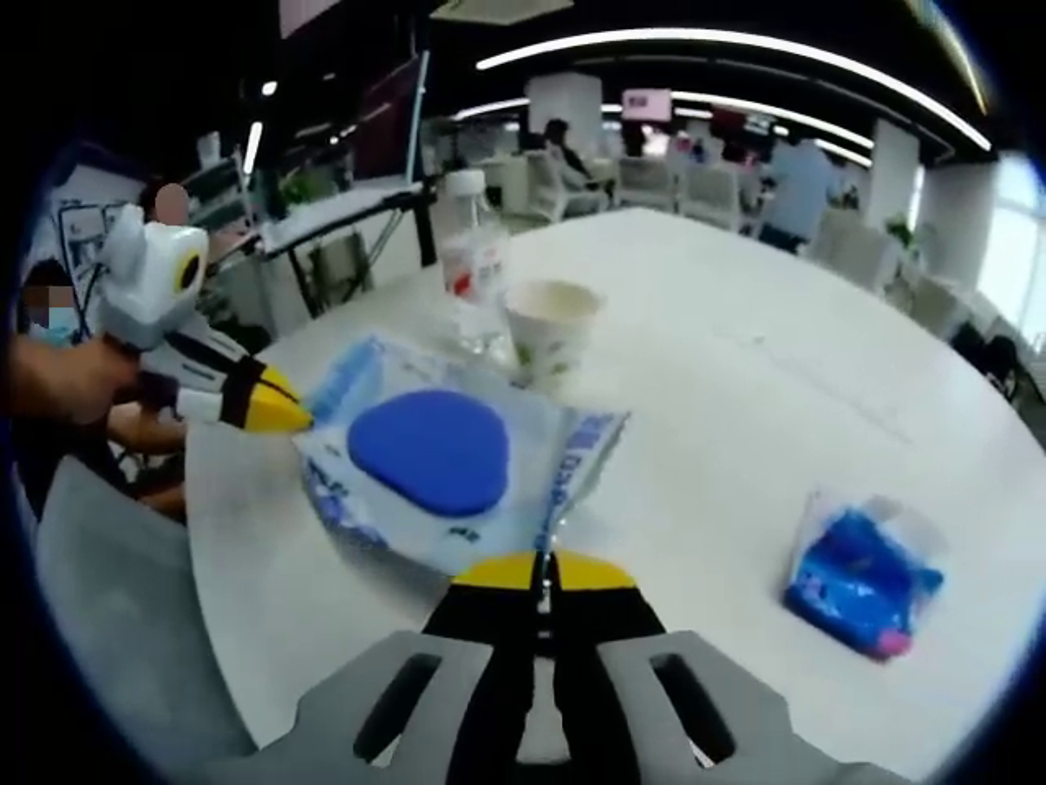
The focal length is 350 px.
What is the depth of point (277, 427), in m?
0.174
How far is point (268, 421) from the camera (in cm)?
16.8
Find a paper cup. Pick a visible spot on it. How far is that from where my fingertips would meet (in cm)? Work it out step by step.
Where the fingertips would meet: at (566, 539), depth ~ 12.8 cm
Paper cup: at (561, 303), depth ~ 27.8 cm
Ahead = object depth - fingertip depth = 27.8 - 12.8 = 15.0 cm
Right of the fingertips ~ 0.8 cm
Down from the fingertips ~ -13.3 cm
Straight-line distance = sqrt(ahead**2 + right**2 + down**2) = sqrt(15.0**2 + 0.8**2 + (-13.3)**2) = 20.1 cm
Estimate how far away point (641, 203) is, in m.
2.307
